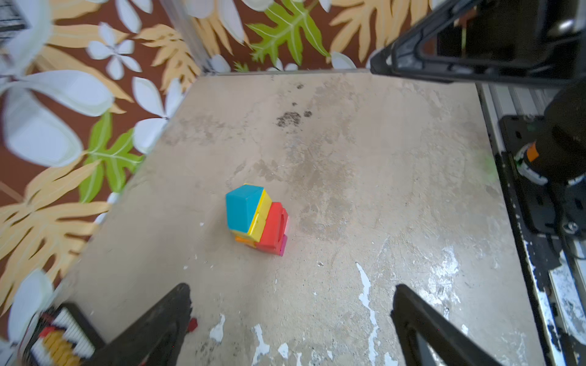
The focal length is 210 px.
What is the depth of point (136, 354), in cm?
6.2
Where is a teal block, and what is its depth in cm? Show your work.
Pixel: (243, 200)
Edge pixels: (226, 201), (255, 211)
Apparent span = sqrt((255 - 226)^2 + (211 - 201)^2) = 31 px
Physical span ≈ 3.8 cm
Distance from the camera = focal length * physical span / apparent span = 210 * 3.8 / 31 = 25.7 cm
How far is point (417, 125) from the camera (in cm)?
39.4
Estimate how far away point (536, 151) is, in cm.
28.8
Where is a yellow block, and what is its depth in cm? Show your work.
Pixel: (253, 235)
Edge pixels: (243, 238), (272, 202)
Apparent span = sqrt((272 - 243)^2 + (238 - 202)^2) = 46 px
Physical span ≈ 6.2 cm
Distance from the camera = focal length * physical span / apparent span = 210 * 6.2 / 46 = 28.3 cm
